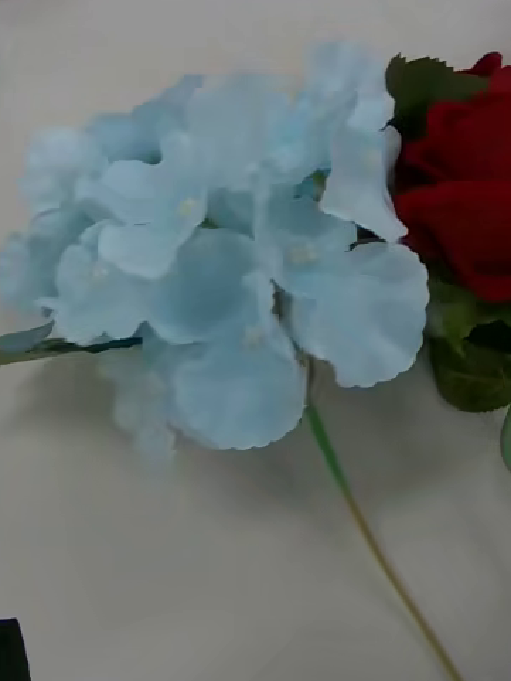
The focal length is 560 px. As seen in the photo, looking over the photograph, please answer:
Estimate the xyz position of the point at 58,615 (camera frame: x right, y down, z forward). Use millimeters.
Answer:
(-74, 103, 205)

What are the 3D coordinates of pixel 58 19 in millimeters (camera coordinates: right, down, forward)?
(-98, -161, 284)

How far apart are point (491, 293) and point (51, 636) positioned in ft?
0.639

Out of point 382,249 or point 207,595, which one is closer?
point 382,249

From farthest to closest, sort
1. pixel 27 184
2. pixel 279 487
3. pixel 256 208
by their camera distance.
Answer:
1. pixel 279 487
2. pixel 27 184
3. pixel 256 208

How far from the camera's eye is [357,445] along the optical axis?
22.8cm

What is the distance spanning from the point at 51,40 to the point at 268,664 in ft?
0.984

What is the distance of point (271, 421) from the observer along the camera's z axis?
0.134 meters

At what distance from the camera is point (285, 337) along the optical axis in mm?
130

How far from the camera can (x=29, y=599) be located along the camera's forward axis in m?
0.206

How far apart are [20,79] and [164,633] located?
0.845ft

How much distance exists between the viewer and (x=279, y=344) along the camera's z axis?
0.130m

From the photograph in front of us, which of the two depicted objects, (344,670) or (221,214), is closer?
(221,214)

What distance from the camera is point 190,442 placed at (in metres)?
0.226

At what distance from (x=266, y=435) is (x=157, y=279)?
0.152 ft

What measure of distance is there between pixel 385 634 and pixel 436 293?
0.434ft

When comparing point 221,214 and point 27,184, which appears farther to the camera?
point 27,184

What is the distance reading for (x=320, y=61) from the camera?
160mm

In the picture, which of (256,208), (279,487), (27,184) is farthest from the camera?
(279,487)

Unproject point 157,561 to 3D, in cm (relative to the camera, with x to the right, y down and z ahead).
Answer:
(-3.8, 8.5, 21.2)

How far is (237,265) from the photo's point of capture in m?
0.134

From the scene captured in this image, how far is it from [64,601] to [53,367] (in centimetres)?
9.1

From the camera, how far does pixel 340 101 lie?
0.483 feet
